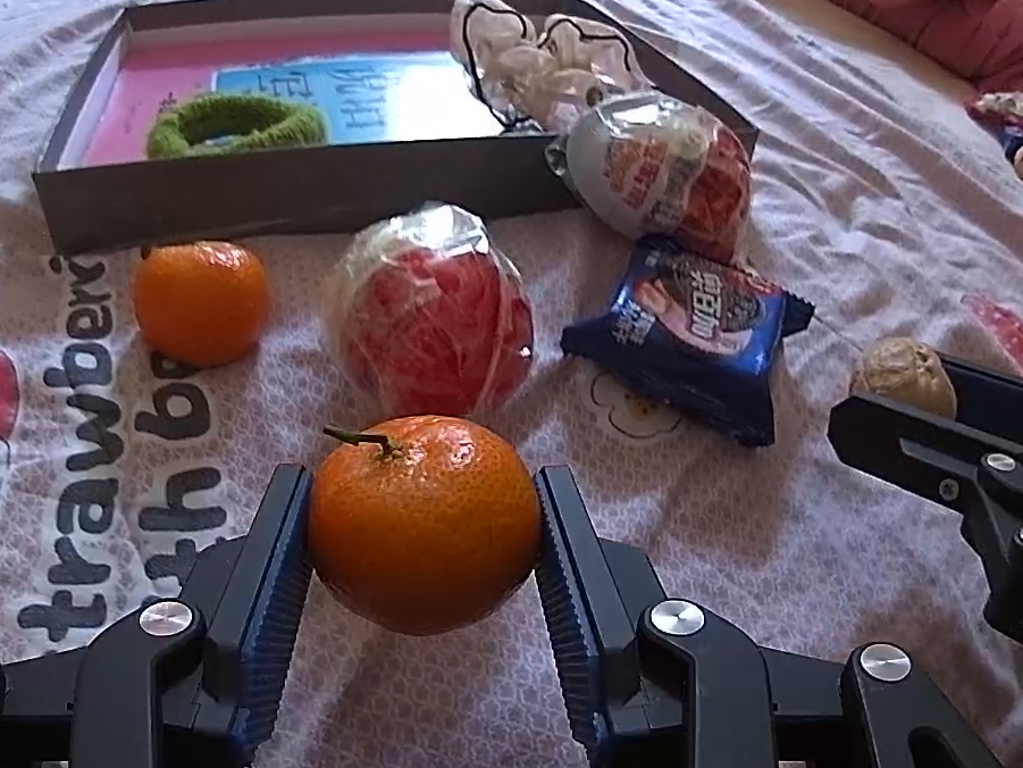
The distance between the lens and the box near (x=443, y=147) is 0.251 metres.
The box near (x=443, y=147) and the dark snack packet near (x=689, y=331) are 0.111 metres apart.
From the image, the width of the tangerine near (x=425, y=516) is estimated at 0.036 metres.
